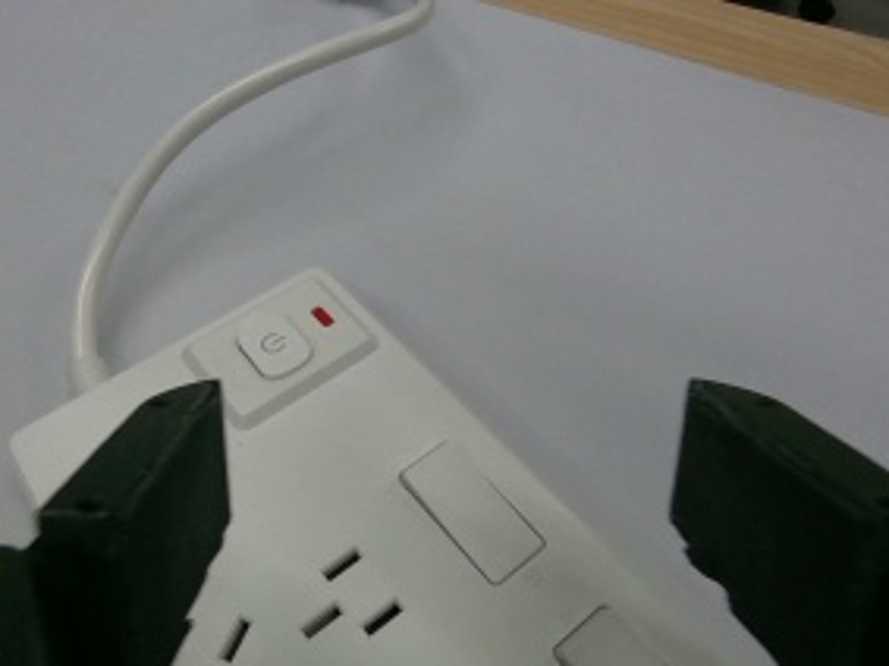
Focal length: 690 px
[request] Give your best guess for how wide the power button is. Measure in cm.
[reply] 1.3cm
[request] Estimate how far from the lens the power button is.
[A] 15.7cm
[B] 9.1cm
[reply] [A] 15.7cm
